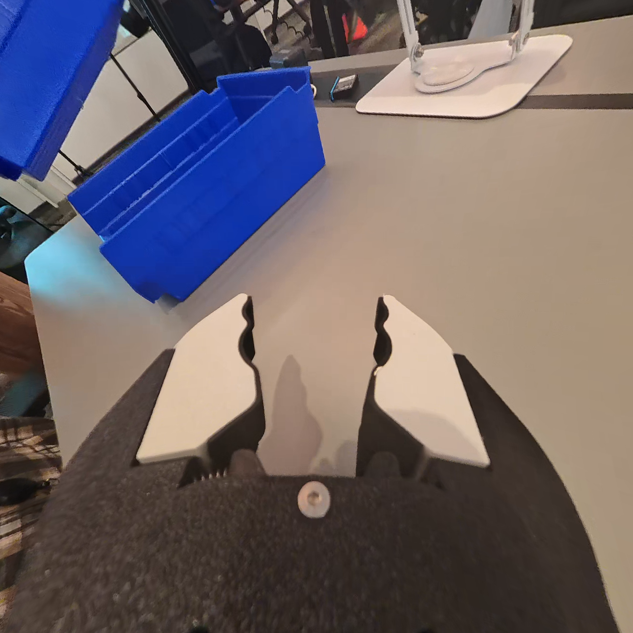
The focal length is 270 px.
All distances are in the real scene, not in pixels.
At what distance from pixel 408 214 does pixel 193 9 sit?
247.2cm

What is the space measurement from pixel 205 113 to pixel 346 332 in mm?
419

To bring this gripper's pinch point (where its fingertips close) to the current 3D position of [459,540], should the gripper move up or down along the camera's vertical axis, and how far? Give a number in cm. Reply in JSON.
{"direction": "down", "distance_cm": 4.7}

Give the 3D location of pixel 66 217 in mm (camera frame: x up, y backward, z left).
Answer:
(1191, -3203, 3012)

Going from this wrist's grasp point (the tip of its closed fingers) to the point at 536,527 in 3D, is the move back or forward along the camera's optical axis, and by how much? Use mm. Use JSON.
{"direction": "back", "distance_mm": 94}

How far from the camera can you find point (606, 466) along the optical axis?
132mm

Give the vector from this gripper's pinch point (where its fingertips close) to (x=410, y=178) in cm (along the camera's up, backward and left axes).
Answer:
(14.1, -14.7, -10.3)

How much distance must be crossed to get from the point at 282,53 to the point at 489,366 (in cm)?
64.0

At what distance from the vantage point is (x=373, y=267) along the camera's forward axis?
0.246 m

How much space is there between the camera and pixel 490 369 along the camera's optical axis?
0.171 meters

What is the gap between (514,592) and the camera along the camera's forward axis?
0.039 m

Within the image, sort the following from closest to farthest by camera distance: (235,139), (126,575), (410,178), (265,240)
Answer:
(126,575) < (235,139) < (410,178) < (265,240)

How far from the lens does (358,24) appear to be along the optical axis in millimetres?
2790

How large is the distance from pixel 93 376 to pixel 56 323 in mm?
175

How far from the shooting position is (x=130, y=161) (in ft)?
1.227

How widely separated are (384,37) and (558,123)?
136.73 inches

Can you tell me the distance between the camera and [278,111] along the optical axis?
27.6cm

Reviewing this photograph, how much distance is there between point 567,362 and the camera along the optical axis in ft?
0.523

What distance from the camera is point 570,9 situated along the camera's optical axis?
0.726 metres

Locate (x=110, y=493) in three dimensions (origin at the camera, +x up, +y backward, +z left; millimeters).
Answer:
(-35, -53, 41)

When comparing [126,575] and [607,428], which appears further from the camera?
[607,428]

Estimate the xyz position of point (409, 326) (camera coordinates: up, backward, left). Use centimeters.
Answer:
(-0.4, -10.3, -3.6)

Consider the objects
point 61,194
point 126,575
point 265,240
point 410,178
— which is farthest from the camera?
point 61,194

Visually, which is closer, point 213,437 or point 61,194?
point 213,437

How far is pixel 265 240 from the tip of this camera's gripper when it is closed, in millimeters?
209

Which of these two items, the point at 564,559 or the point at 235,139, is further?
the point at 235,139

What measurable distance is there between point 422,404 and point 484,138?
1.099 ft
